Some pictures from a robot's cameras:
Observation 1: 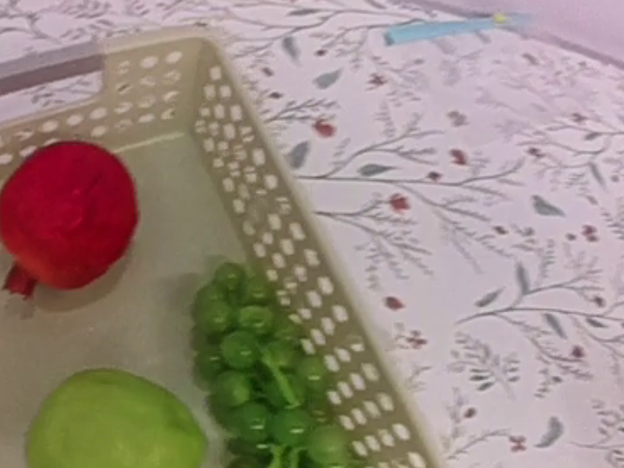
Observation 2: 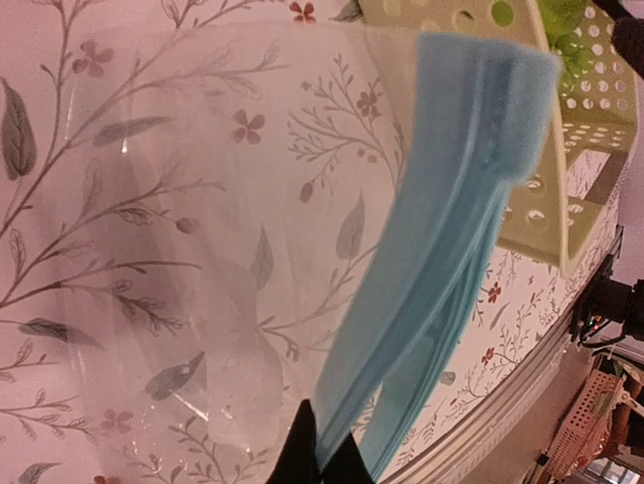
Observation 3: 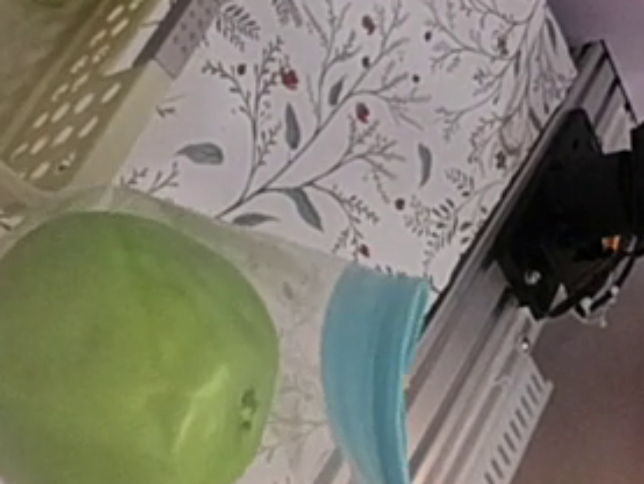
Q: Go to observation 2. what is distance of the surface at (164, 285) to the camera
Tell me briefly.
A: Approximately 11.7 cm.
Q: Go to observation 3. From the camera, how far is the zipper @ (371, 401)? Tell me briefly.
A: The camera is 10.2 cm from the zipper @ (371, 401).
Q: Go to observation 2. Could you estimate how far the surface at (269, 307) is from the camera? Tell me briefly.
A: Close to 14.1 cm.
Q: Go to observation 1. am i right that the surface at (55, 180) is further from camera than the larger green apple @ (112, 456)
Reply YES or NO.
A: YES
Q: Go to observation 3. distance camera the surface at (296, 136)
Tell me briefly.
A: About 40.0 cm.
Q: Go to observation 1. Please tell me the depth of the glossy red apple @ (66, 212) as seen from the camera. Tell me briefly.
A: Roughly 24.9 cm.
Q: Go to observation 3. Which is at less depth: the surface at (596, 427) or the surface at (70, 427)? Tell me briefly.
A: Going with the surface at (70, 427).
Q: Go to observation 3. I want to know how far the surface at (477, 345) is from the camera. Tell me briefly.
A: Close to 49.0 cm.
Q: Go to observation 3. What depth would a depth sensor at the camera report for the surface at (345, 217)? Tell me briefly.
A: It's roughly 41.9 cm from the lens.
